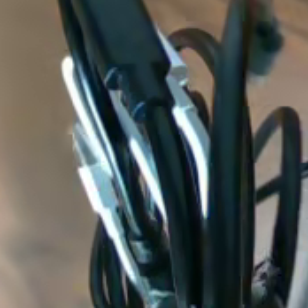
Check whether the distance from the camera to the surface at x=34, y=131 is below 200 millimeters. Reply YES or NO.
NO
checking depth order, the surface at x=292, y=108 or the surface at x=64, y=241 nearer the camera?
The surface at x=292, y=108
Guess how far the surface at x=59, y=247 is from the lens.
444 millimeters
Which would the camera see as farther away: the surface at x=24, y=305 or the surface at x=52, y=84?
The surface at x=24, y=305
